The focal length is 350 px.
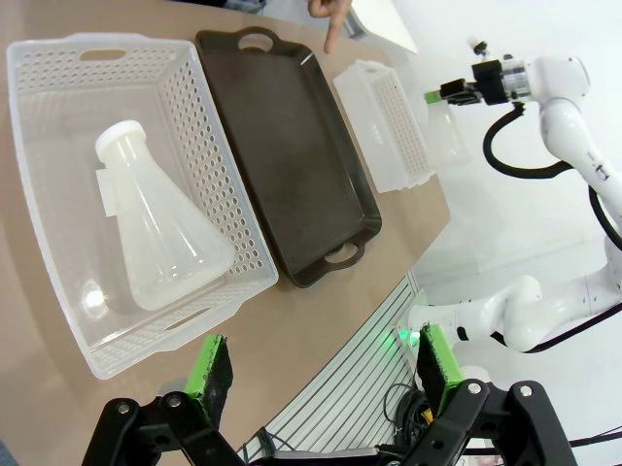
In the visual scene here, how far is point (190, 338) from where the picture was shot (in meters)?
0.267

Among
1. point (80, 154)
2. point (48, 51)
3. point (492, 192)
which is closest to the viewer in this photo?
point (48, 51)

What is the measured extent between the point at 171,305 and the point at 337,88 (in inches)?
22.12

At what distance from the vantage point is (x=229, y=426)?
1.170 feet

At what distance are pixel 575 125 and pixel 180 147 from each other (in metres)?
0.641

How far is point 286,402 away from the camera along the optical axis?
42.8 centimetres

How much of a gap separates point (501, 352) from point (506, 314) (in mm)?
870

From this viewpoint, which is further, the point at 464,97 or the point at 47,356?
the point at 464,97

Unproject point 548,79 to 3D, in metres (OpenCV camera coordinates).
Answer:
(0.444, -0.297, 0.505)

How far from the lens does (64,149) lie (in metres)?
0.282

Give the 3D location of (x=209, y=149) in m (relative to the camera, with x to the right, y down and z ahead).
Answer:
(-0.110, -0.096, 0.363)

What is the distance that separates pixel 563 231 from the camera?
4.178 ft

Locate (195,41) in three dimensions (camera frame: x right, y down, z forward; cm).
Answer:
(-15.9, -27.2, 41.7)

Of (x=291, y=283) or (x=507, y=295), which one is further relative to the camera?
(x=507, y=295)

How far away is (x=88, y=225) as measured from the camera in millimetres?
293

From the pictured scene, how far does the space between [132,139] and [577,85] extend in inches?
27.95

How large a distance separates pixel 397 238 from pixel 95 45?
2.163 ft

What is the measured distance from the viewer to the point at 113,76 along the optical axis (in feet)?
1.033

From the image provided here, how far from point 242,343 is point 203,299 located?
0.081m

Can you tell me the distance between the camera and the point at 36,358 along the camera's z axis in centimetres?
22.6

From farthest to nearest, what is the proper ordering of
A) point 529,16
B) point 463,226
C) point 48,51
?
point 463,226, point 529,16, point 48,51

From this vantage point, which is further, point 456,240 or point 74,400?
point 456,240

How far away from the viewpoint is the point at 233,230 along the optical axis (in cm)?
37.5
